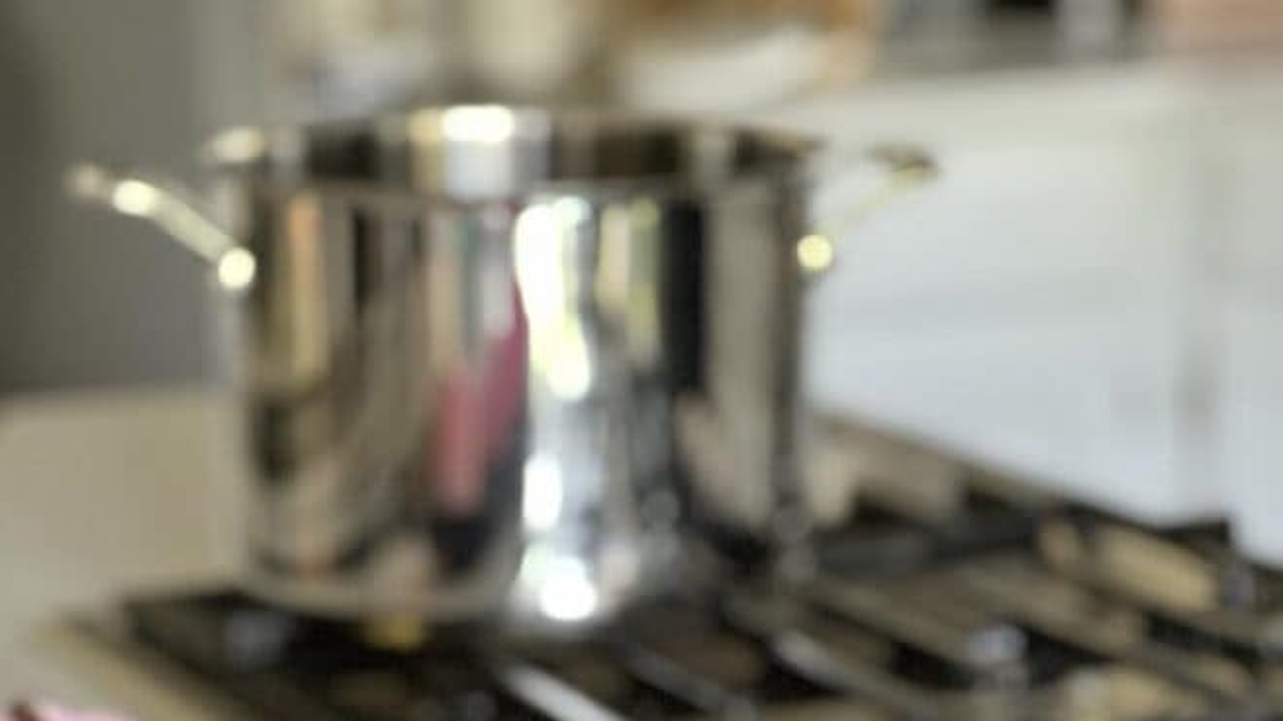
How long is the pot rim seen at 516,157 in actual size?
The longest visible dimension of the pot rim seen at 516,157 is 0.28 meters.
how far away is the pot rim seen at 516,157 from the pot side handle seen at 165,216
The real-world distance between the pot side handle seen at 165,216 and the pot rim seen at 516,157 is approximately 0.22 meters.
